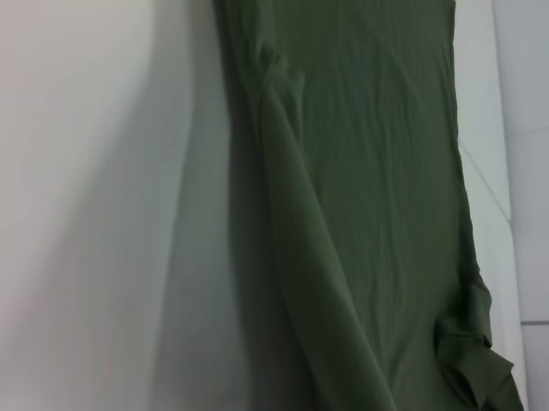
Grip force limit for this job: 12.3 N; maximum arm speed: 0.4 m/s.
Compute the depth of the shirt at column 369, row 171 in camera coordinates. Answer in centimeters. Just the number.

42.2

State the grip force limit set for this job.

The grip force limit is 12.3 N.

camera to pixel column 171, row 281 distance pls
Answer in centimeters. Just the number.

22.1

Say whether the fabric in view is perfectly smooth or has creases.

The fabric has creases and folds in it.

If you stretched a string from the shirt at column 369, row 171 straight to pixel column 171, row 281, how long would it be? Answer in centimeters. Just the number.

24.4

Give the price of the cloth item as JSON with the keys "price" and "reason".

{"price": null, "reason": "The price can't be told from the photo."}

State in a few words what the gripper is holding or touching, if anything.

Can't tell; no gripper clearly visible.

